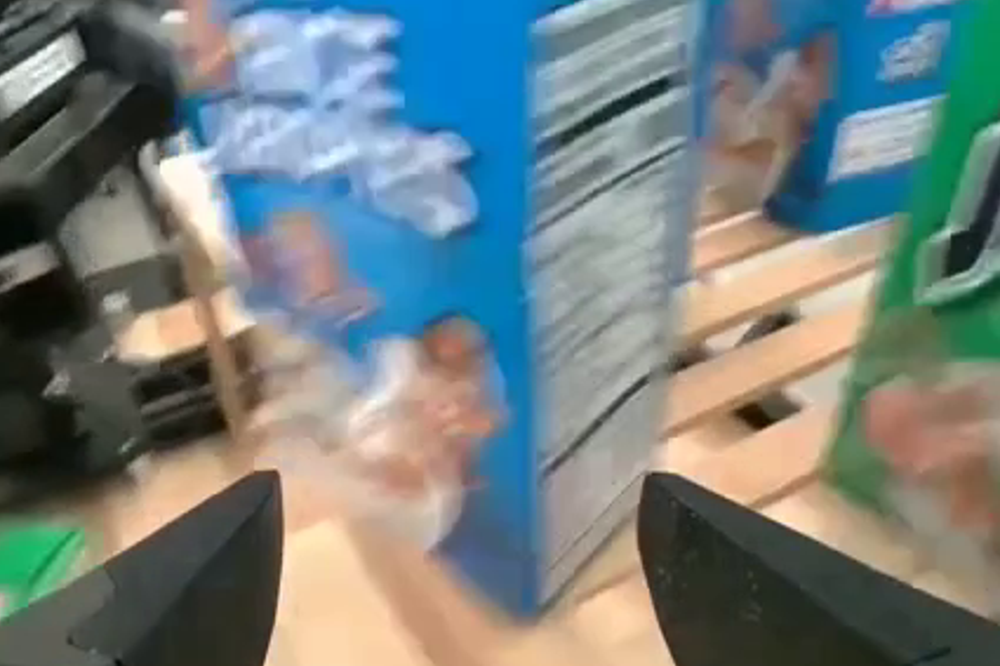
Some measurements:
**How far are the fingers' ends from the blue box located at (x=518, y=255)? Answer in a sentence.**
The Euclidean distance from the gripper fingertips to the blue box located at (x=518, y=255) is 1.5 in.

